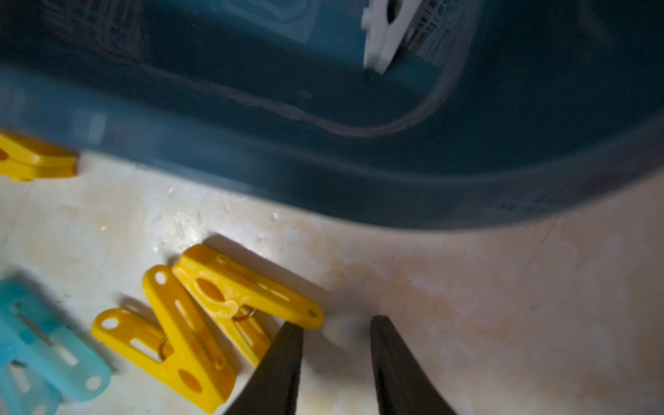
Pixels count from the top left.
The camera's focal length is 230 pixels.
Query: If air were blown at the teal-blue clothespin at column 56, row 359 from the photo's middle outward, which way would the teal-blue clothespin at column 56, row 359 be pushed, left or right?
Result: Left
Query: Which direction, right or left as seen in the image, should the teal-blue clothespin at column 56, row 359 be nudged to get it farther from the yellow clothespin at column 187, row 363?
Result: Left
Query: Suppose the yellow clothespin at column 187, row 363 and a cup placed at the exact middle of the image trade positions. Which way does the yellow clothespin at column 187, row 363 travel, left or right?
Result: Right
